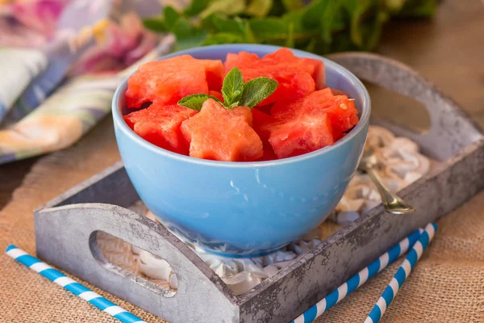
What's the depth to the mint sprig seen at [235, 92] in cm? -> 51.2
How far does the camera sit from the silver spoon in cm? -> 57.6
Tell me the distance from the viewpoint to the blue ceramic bowl. Report lengths in cm. -> 49.5
Depth of the bowl rim from the viewer in cm? -> 48.8
